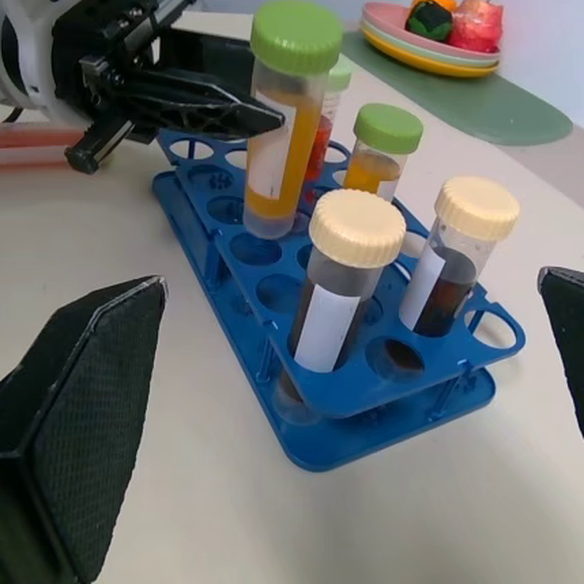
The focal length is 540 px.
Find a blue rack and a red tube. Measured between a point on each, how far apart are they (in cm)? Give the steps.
Blue rack: pixel (339, 380), depth ≈ 22.8 cm
Red tube: pixel (7, 144), depth ≈ 35.1 cm
Difference across the image ≈ 24.8 cm
Depth difference = 35.1 - 22.8 = 12.3 cm
Total distance = √(difference across the image² + depth difference²) = √(24.8² + 12.3²) = 27.7 cm
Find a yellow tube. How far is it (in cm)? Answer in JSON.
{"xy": [301, 149], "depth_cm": 24.6}
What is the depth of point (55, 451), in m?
0.061
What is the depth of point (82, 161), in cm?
24.1
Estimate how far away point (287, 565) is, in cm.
20.6
